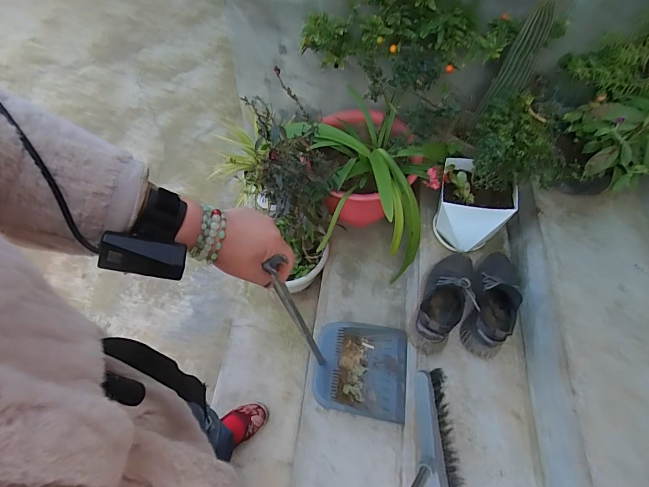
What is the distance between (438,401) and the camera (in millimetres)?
755

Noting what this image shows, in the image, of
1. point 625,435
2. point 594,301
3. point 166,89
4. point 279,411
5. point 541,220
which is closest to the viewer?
point 625,435

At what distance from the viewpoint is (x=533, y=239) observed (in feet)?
3.007

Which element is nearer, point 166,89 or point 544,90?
point 544,90

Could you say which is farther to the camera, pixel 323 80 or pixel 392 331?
pixel 323 80

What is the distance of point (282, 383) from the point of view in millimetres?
1192

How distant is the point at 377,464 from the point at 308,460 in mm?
172

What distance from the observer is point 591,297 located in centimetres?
77.7

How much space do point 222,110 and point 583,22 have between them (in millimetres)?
1787

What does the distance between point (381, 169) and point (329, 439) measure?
2.338 feet

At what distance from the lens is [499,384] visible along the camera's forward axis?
85.3 cm

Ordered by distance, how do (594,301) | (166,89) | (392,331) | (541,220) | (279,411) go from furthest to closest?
(166,89), (279,411), (392,331), (541,220), (594,301)

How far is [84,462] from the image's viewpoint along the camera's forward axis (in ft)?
0.442

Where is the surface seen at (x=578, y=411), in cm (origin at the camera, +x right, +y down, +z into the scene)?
(47.1, 31.1, 67.9)

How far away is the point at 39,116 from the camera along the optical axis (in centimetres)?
31.9

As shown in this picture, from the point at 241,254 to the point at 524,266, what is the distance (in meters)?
0.805

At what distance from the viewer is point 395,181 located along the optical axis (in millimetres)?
1012

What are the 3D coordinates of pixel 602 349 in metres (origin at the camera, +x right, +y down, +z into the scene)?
(0.548, 0.209, 0.720)

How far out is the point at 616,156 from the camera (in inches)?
30.15

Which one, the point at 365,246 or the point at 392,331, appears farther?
the point at 365,246

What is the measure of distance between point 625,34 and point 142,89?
2.415 metres

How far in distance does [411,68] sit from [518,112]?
0.253 meters

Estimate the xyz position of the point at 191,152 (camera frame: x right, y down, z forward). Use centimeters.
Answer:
(-72.2, -49.7, 201.4)
